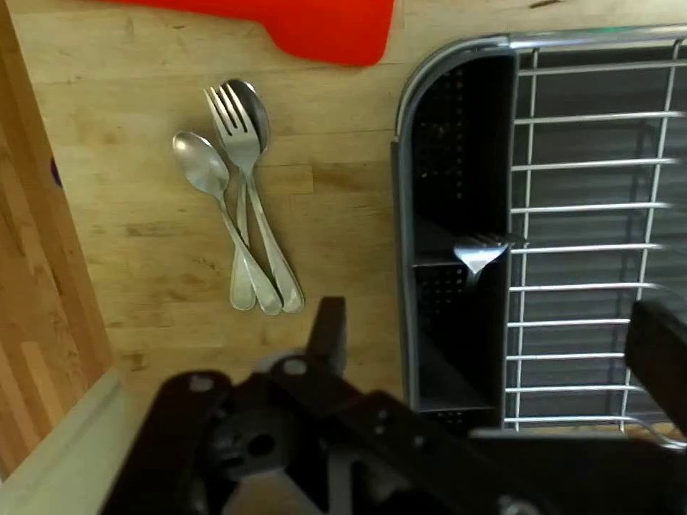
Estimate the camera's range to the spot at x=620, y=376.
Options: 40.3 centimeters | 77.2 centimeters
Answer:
40.3 centimeters
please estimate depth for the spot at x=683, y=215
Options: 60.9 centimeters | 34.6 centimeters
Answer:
34.6 centimeters
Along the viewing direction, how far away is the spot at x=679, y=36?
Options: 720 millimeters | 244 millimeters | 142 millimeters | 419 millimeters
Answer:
244 millimeters
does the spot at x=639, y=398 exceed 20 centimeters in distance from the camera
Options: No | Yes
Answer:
Yes
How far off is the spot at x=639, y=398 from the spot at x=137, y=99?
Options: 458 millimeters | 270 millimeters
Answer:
458 millimeters
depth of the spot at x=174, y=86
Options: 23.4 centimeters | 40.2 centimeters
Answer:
40.2 centimeters
